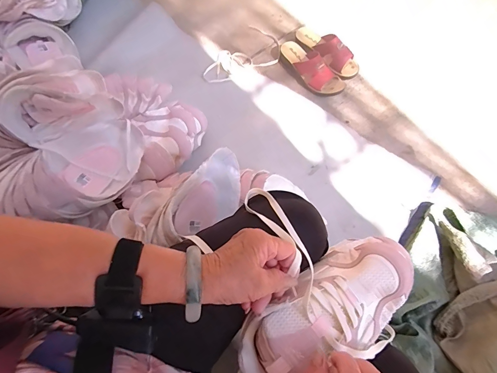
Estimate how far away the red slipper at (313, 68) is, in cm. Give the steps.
Edges: (286, 41), (334, 94)
Real span parallel to the image plane: about 20.8 cm
Span in the image = sqrt((334 - 286)^2 + (94 - 41)^2) = 72 px
Focal length: about 310 px
Depth = focal length * real span / span in the image = 310 * 20.8 / 72 = 89.6 cm
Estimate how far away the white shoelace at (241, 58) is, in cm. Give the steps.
Edges: (203, 73), (280, 45)
Real span parallel to the image plane: about 25.2 cm
Span in the image = sqrt((280 - 203)^2 + (73 - 45)^2) = 82 px
Depth = focal length * real span / span in the image = 310 * 25.2 / 82 = 95.3 cm
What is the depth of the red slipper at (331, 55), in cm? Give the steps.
Edges: (302, 26), (357, 73)
Real span parallel to the image plane: about 21.7 cm
Span in the image = sqrt((357 - 302)^2 + (73 - 26)^2) = 72 px
Depth = focal length * real span / span in the image = 310 * 21.7 / 72 = 93.4 cm
